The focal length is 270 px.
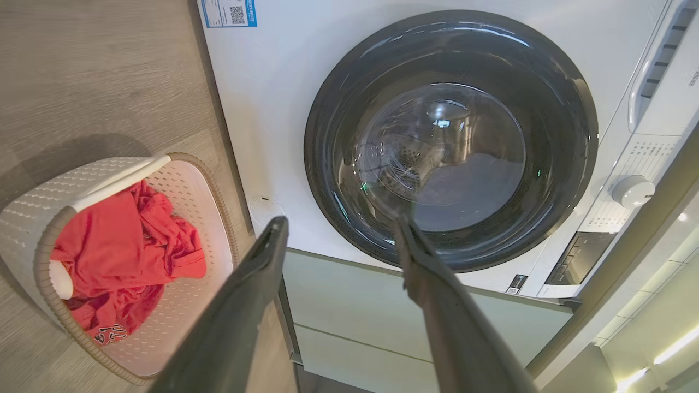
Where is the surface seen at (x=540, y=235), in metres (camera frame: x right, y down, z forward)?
(0.336, 0.083, 0.461)

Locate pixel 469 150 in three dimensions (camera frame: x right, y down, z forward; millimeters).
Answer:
(215, -67, 475)

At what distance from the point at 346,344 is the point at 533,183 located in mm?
863

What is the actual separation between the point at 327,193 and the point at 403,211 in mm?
166

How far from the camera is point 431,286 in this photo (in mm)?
76

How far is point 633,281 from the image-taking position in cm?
48.8

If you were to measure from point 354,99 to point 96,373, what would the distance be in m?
0.63

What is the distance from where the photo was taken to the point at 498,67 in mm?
366

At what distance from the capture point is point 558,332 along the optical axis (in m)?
0.66

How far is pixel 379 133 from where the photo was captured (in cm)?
50.2

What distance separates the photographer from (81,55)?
340 mm

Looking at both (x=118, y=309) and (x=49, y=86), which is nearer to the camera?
(x=49, y=86)

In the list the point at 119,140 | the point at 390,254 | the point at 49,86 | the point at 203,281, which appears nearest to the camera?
the point at 49,86

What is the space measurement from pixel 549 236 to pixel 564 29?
1.140 ft

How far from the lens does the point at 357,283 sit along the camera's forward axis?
75.9cm

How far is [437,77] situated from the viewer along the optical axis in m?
0.41

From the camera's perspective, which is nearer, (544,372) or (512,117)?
(512,117)

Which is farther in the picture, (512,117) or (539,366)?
(539,366)

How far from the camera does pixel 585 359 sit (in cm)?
120.4

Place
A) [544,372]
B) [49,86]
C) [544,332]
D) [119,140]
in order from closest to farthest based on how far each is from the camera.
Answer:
[49,86] → [119,140] → [544,332] → [544,372]

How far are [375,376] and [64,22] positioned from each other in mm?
1316

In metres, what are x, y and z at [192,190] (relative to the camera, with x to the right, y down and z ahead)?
(-0.246, 0.003, 0.421)

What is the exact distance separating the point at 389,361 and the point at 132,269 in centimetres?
90.1
